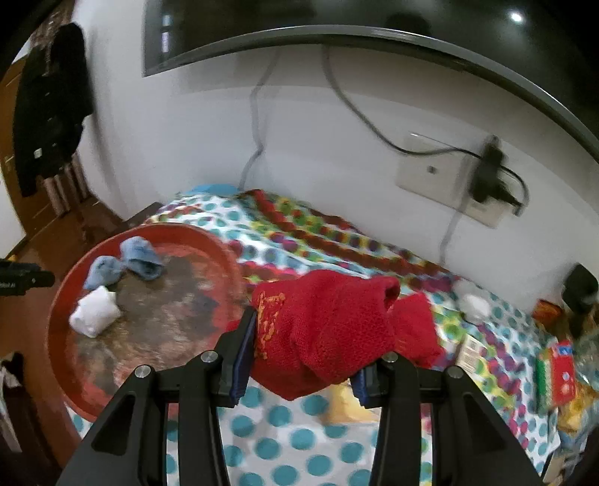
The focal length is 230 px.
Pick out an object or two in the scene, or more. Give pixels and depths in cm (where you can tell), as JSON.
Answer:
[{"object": "red-green packet", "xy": [556, 374]}, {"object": "small carton", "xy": [474, 348], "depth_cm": 21.0}, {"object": "round red tray", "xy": [64, 299]}, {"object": "plug", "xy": [487, 176], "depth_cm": 19.2}, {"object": "white rolled sock", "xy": [94, 312]}]

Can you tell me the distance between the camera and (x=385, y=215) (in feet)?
1.163

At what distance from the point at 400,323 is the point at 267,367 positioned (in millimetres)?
191

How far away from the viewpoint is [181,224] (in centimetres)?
34.6

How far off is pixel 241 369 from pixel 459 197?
1.097 ft

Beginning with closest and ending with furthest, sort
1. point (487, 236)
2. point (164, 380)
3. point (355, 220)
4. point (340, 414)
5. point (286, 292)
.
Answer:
point (164, 380) → point (286, 292) → point (340, 414) → point (487, 236) → point (355, 220)

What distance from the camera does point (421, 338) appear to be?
0.666 ft

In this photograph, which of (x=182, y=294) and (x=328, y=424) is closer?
(x=328, y=424)

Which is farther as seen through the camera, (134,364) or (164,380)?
(134,364)

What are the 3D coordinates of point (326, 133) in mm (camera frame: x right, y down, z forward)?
(43, -188, 324)

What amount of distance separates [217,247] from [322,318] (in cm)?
26.3

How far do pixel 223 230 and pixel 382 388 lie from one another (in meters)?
0.349

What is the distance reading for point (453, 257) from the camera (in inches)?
12.74

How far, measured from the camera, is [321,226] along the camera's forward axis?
41.0cm

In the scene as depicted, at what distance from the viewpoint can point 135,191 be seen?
85.7cm

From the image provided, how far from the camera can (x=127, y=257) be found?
0.914ft

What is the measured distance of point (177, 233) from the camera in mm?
351

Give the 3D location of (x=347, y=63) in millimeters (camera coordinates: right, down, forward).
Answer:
(68, -266, 236)
